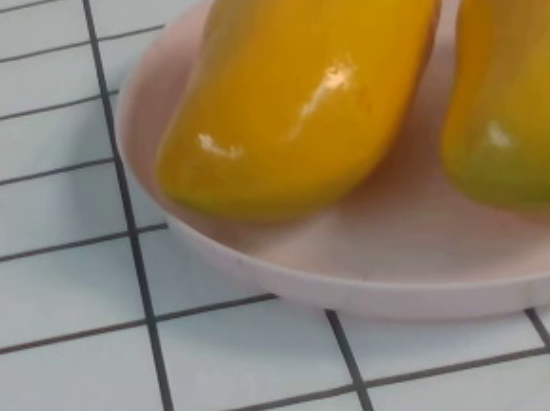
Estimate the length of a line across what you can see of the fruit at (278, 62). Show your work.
True size ≈ 6.0 cm
Edge pixels: (203, 35), (404, 108)
Size in pixels = √((404 − 203)² + (108 − 35)²) = 214 px
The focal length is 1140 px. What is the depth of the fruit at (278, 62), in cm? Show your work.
Distance from the camera = focal length × true size ÷ size in pixels = 1140 × 6.0 ÷ 214 = 32.0 cm
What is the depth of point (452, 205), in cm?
32.6
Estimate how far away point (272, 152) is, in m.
0.300
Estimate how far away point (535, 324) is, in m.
0.289
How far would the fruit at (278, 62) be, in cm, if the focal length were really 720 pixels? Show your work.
Distance from the camera = focal length × true size ÷ size in pixels = 720 × 6.0 ÷ 214 = 20.2 cm
